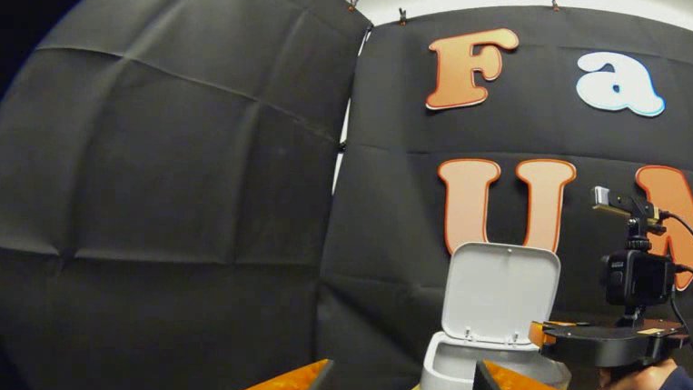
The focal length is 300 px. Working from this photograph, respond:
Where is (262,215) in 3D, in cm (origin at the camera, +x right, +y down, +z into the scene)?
(-19.7, 5.0, 66.2)

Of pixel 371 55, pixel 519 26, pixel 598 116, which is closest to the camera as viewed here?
pixel 598 116

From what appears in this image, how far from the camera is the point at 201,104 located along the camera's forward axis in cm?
53.1

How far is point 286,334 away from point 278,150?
0.529 meters

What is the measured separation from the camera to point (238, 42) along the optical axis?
58.3cm

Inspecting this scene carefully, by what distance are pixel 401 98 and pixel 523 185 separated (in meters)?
0.494

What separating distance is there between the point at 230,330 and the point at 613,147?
1.004 m

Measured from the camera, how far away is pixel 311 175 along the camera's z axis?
80.0 cm

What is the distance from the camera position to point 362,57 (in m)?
0.986

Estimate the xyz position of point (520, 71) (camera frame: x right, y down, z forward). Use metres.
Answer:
(0.465, -0.424, 0.654)

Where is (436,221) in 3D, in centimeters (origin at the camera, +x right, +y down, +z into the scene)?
(24.1, 7.9, 75.3)

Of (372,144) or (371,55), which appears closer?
(372,144)

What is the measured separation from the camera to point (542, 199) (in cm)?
54.6

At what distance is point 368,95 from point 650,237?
0.926 m

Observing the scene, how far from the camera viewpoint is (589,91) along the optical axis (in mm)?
517

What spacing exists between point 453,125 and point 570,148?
332 mm

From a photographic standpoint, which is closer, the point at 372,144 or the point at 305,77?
the point at 305,77

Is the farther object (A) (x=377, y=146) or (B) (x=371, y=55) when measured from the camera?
(B) (x=371, y=55)

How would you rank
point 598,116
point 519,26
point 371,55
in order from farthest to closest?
point 371,55 → point 519,26 → point 598,116

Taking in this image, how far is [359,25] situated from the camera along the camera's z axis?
0.992 metres

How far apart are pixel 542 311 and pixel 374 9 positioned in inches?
55.84

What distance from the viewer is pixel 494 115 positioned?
687 millimetres

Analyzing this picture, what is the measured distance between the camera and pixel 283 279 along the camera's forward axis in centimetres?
69.7
